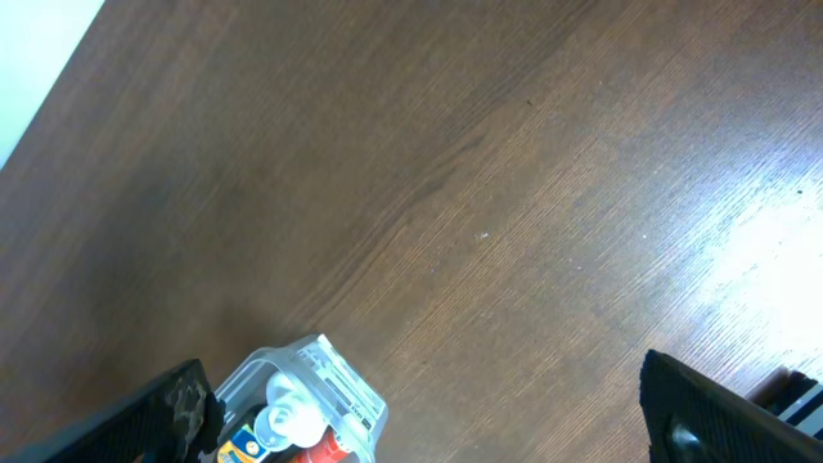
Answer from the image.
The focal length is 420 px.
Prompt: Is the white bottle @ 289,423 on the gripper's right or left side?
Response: For the white bottle @ 289,423, it's left.

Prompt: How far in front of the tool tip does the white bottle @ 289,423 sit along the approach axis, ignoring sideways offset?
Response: It's 17.8 centimetres.

